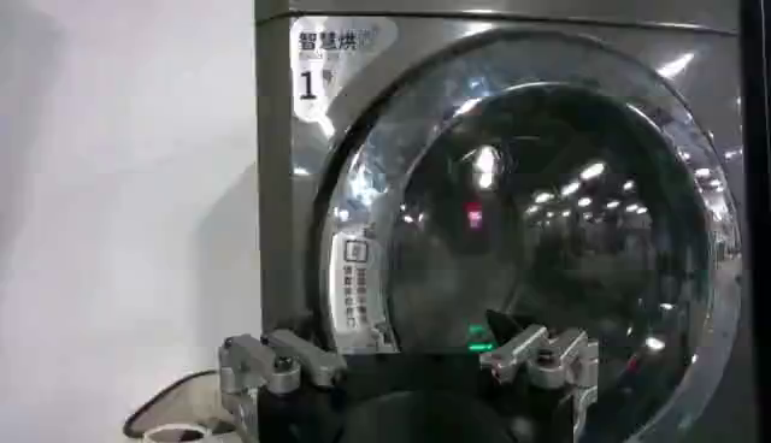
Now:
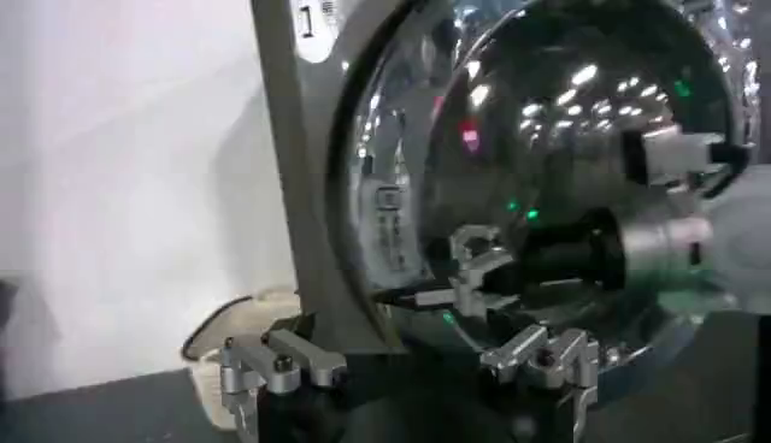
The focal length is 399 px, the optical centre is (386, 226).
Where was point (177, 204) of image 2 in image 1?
[153, 264]
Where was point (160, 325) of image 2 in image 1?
[105, 398]
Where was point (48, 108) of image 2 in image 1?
[43, 159]
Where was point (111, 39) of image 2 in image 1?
[122, 102]
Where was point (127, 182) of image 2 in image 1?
[105, 237]
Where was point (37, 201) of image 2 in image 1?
[4, 249]
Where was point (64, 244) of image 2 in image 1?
[20, 297]
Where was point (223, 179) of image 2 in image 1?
[205, 244]
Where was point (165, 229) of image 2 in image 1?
[135, 290]
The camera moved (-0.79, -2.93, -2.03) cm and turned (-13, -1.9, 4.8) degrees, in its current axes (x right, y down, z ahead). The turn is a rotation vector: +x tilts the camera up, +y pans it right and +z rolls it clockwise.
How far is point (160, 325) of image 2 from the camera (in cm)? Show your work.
In image 1: (105, 398)
Lens distortion: small
Without the rotation = (105, 398) rotated by (13, 1.9, -4.8) degrees = (154, 316)
Parallax in y = 316 - 325 = -9 px, too small to triangulate
Depth by eye ≈ 123.8 cm
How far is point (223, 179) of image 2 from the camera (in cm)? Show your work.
In image 1: (205, 244)
Lens distortion: small
Without the rotation = (205, 244) rotated by (13, 1.9, -4.8) degrees = (217, 168)
Parallax in y = 168 - 179 = -11 px
Pixels from centre = 168 - 226 = -58 px
Depth = (focal length × move down - pixels from centre × move ahead) / parallax = (399 × (-2.93) - (-58) × (-2.03)) / (-11) = (-1169.07 - 117.74) / (-11) = -1286.81 / (-11) = 117.0 cm
